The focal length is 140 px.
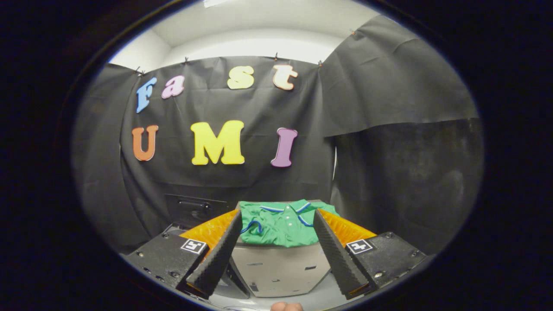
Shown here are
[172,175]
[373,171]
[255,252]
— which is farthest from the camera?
[172,175]

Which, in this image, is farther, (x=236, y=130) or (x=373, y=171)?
(x=236, y=130)

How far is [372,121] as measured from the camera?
1.578 feet

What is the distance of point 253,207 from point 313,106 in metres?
0.826

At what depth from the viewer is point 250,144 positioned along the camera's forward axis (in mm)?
863

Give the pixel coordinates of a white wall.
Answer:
[259, 47]

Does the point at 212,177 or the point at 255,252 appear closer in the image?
the point at 255,252

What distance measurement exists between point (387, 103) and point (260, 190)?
0.909 metres

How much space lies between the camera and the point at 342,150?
2.615 ft

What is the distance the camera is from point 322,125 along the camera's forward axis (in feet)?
2.913

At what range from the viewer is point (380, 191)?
0.503 m

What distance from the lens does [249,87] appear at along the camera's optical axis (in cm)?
80.9

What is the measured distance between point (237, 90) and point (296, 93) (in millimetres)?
405

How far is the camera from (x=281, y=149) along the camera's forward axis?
905 mm

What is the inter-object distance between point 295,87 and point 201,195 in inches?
43.26

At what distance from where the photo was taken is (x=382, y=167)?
497mm

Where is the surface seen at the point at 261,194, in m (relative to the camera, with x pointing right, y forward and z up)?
(-0.132, 0.911, -0.292)

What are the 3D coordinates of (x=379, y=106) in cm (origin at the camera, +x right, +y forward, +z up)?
(40.7, 42.1, 24.0)
